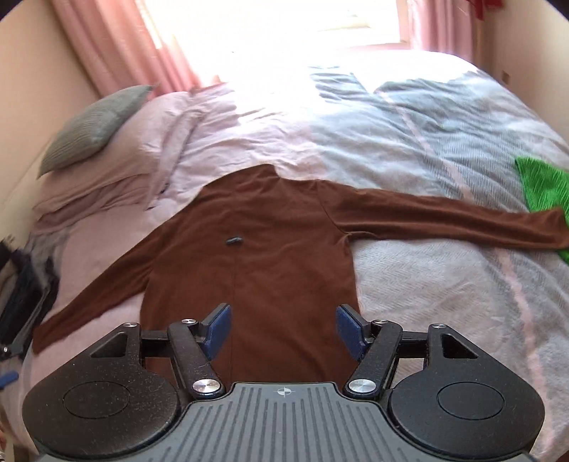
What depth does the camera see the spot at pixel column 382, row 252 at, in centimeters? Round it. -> 39 cm
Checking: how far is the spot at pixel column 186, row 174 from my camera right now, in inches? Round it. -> 27 in
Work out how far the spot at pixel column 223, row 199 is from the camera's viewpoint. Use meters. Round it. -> 0.54 m
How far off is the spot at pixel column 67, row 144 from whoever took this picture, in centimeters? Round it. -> 57 cm
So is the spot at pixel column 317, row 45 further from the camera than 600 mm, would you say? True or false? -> true
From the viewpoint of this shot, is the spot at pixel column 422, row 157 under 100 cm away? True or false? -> true
